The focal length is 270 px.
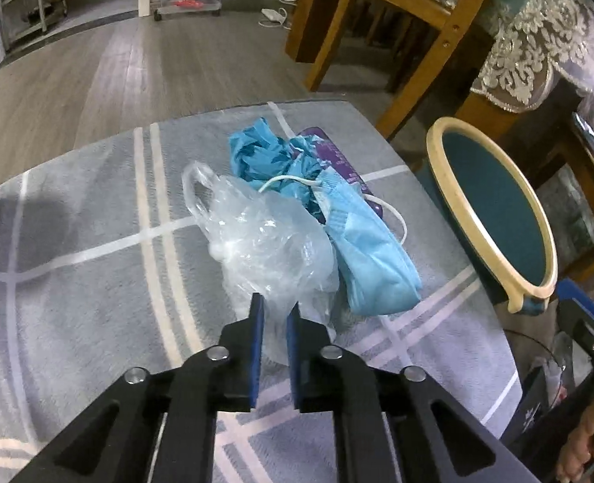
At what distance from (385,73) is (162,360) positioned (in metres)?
1.259

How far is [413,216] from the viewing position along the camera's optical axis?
8.54 inches

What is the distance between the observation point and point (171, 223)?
0.520 ft

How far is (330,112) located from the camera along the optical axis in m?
0.258

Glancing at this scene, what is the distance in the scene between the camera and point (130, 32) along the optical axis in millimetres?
727

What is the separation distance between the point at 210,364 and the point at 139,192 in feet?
0.473

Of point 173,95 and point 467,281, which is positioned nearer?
point 467,281

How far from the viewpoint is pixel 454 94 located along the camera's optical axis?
1.177m

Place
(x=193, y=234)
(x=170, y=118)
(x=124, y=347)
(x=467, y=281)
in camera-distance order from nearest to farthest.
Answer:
(x=124, y=347) → (x=193, y=234) → (x=467, y=281) → (x=170, y=118)

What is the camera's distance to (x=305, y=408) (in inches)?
2.59

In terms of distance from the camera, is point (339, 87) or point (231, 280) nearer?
point (231, 280)

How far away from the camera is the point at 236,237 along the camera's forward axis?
0.131 meters

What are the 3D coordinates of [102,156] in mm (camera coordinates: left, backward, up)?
(155, -163, 69)

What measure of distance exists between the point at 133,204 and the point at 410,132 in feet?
2.757

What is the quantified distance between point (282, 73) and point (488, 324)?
2.749 feet

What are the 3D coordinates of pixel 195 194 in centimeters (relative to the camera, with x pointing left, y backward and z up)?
(7.0, -17.2, 3.3)

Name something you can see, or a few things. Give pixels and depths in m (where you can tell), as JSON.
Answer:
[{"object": "clear plastic bag", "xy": [265, 241]}, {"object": "grey checked rug", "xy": [74, 223], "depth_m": 0.135}, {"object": "soft blue face mask", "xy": [376, 259], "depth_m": 0.134}]

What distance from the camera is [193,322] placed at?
5.34 inches
